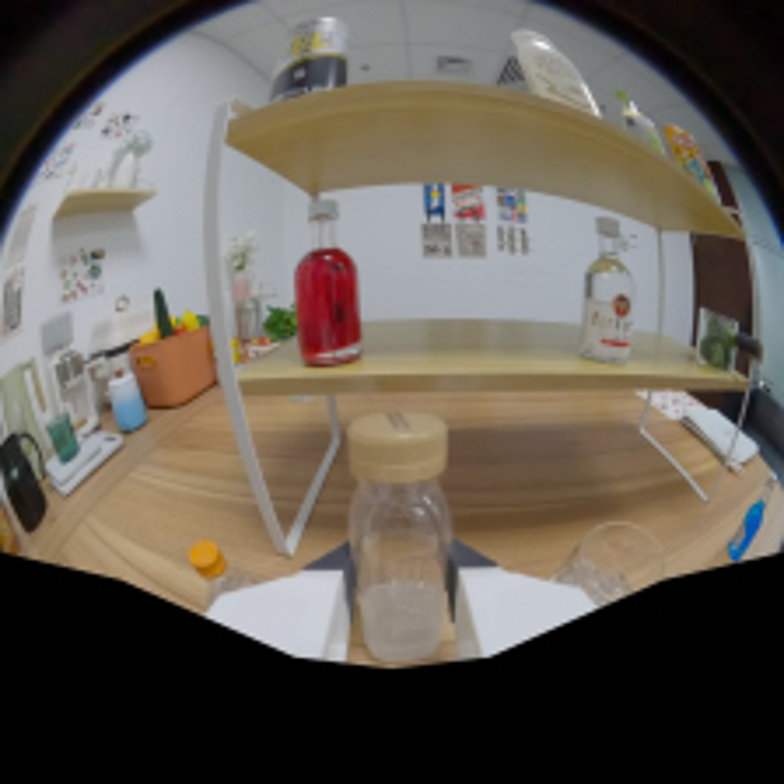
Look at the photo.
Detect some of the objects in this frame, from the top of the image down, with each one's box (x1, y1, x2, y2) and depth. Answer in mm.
1. red liquid bottle: [294, 200, 360, 368]; 156 mm
2. clear glass liquor bottle: [581, 217, 634, 364]; 152 mm
3. green potted plant: [262, 304, 298, 343]; 1274 mm
4. orange basket: [130, 326, 217, 410]; 526 mm
5. bottle with orange cap: [189, 539, 259, 609]; 109 mm

